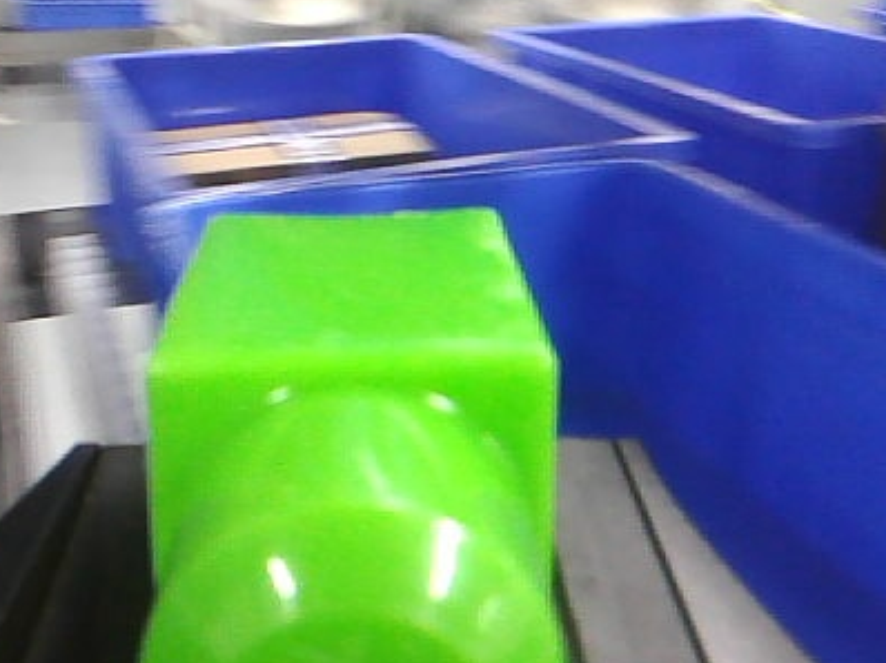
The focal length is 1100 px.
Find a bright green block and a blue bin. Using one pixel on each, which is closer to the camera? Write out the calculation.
Bright green block: pixel (355, 628), depth ≈ 7.6 cm
Blue bin: pixel (795, 127), depth ≈ 75.4 cm
Comparison: 7.6 < 75.4
Closer to the camera: bright green block
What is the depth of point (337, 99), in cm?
104.8
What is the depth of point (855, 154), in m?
0.73
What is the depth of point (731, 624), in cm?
8.7
